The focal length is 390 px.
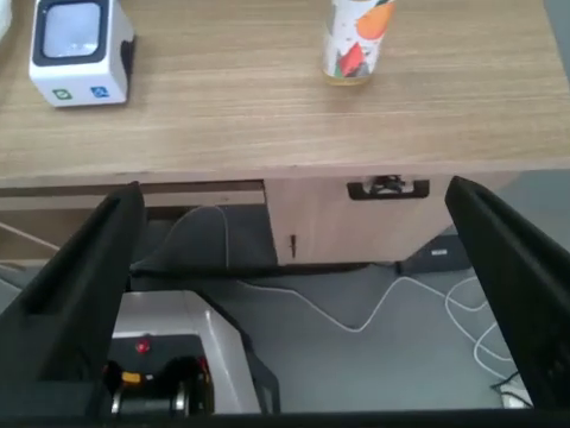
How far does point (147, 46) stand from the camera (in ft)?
1.569

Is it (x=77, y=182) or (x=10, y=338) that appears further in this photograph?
(x=77, y=182)

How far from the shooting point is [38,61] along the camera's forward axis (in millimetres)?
402

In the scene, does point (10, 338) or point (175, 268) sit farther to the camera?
point (175, 268)

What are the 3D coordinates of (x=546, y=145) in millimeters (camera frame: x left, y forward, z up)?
(-285, 438, 75)

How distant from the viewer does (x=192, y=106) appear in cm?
44.9

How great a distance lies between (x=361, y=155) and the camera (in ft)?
1.417

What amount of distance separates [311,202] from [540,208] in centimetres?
90.4

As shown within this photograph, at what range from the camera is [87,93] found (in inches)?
16.89

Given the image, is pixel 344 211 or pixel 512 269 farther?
pixel 344 211

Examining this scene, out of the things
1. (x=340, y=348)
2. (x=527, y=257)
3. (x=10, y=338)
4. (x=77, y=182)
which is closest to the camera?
(x=10, y=338)

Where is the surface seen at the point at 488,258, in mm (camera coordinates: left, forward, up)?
(-52, 103, -11)

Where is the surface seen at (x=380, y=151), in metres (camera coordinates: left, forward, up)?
(-0.104, 0.433, 0.069)

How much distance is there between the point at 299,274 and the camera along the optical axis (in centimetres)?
112.0

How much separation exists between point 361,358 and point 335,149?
78.1 centimetres

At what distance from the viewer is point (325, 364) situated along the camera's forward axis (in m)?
1.046

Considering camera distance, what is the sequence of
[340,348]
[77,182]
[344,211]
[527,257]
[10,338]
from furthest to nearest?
[340,348]
[344,211]
[77,182]
[527,257]
[10,338]

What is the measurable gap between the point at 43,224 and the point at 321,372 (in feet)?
2.536

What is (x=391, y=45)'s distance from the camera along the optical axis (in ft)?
1.564

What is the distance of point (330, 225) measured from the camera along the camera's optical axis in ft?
2.221

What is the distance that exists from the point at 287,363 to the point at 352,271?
1.015 feet

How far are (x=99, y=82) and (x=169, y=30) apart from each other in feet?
0.419

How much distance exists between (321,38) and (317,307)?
0.775 meters
